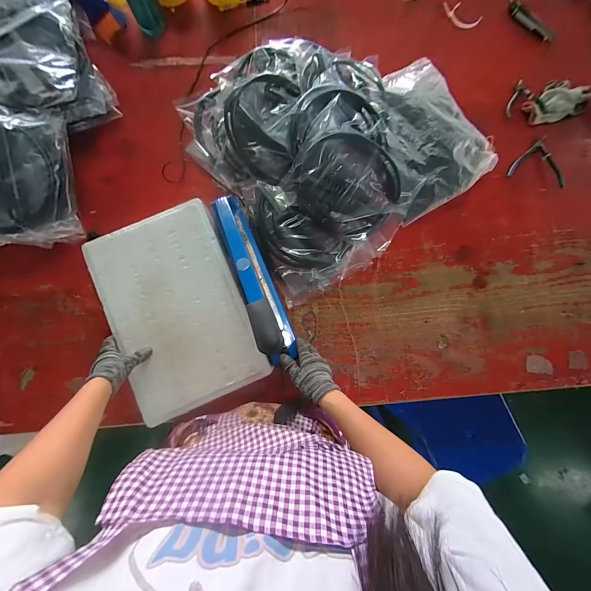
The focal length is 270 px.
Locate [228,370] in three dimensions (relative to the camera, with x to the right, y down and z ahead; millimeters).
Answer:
(-142, 158, 563)

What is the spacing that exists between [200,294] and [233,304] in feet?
0.24

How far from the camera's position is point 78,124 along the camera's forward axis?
0.66m

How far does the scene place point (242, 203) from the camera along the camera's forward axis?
0.62 m

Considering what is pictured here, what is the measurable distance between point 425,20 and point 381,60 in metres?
0.16

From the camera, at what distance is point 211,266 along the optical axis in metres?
0.58

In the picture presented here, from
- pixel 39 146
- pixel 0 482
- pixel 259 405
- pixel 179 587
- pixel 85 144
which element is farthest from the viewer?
pixel 85 144

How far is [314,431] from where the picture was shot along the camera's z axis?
470mm

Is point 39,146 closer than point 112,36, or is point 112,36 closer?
point 39,146

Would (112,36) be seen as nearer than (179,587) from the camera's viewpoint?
No

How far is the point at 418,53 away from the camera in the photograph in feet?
2.37

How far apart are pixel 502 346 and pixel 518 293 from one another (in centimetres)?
13.9

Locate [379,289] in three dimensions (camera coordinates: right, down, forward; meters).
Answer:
(0.206, -0.015, 0.655)

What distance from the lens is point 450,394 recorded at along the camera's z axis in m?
0.63

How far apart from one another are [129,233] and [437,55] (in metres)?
0.91

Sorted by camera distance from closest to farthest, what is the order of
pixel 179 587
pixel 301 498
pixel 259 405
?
1. pixel 179 587
2. pixel 301 498
3. pixel 259 405

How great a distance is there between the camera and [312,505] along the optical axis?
0.24 m

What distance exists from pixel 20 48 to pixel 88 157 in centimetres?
24.0

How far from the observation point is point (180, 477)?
0.861ft

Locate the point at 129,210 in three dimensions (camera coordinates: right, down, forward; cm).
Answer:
(-40.7, -20.9, 65.6)

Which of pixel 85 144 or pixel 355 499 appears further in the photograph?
pixel 85 144

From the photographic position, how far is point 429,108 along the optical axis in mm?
642

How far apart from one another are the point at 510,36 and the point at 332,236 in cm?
75.5
